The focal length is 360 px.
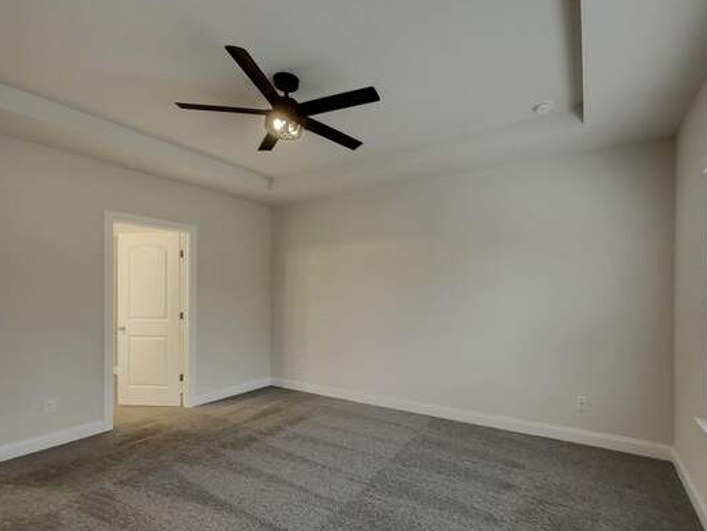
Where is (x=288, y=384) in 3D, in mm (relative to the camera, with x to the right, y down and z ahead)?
(-876, 1634, 4915)

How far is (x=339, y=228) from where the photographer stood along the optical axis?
180 inches

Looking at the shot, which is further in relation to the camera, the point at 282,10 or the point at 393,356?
the point at 393,356

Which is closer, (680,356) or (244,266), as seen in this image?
(680,356)

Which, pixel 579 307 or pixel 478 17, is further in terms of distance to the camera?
pixel 579 307

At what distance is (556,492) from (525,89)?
2715 mm

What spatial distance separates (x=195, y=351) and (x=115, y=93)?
2.71 meters

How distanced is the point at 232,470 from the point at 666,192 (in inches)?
156

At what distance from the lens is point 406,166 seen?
3.62 metres

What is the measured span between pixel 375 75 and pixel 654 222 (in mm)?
2449

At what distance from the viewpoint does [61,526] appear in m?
2.07

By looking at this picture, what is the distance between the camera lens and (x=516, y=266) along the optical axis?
3362mm

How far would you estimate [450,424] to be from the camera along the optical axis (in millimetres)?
3507

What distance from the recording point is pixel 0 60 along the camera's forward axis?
7.69 feet

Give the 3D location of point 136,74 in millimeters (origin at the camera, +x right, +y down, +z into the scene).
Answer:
(-1345, -1186, 2438)

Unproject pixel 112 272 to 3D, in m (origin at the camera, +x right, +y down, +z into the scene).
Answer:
(-2.29, 0.09, 3.63)

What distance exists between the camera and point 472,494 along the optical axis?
7.45ft

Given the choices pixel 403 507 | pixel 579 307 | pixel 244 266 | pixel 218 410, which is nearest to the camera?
pixel 403 507

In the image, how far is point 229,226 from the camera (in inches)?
186

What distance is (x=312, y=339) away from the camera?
4.74 metres

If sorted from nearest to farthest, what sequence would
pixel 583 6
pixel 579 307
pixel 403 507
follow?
pixel 583 6, pixel 403 507, pixel 579 307

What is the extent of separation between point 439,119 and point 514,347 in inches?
84.8

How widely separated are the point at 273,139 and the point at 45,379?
2810 mm
